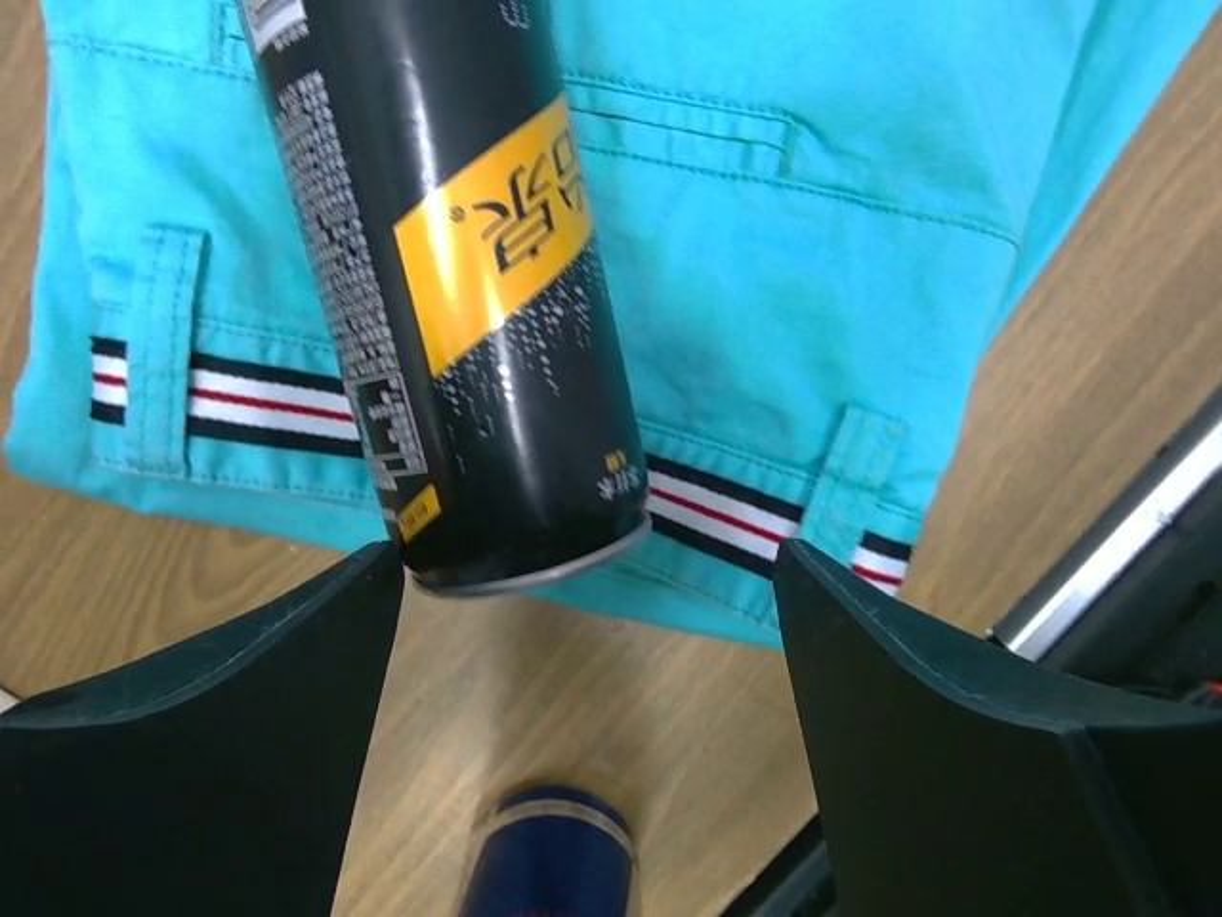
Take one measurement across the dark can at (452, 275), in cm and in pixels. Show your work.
True span: about 5.2 cm
Edge pixels: (326, 310), (593, 237)
Span in pixels = sqrt((593 - 326)^2 + (310 - 237)^2) = 277 px
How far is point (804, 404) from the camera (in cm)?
16.9
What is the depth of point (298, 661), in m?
0.10
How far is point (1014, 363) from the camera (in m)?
0.21
